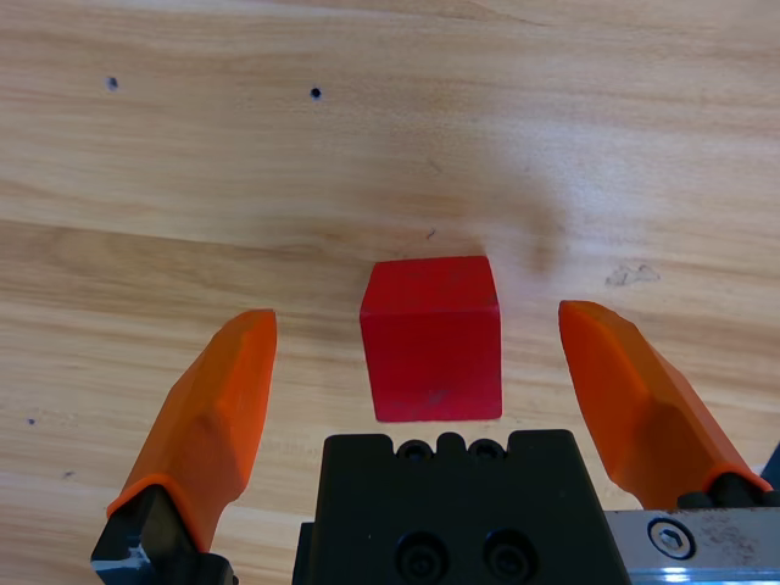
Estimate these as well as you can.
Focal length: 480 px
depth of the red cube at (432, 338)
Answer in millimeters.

The red cube at (432, 338) sits about 133 millimeters away.

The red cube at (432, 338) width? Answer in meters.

Approximately 0.038 meters.

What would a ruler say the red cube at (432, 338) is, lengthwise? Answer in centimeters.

It's about 5.4 centimeters long.

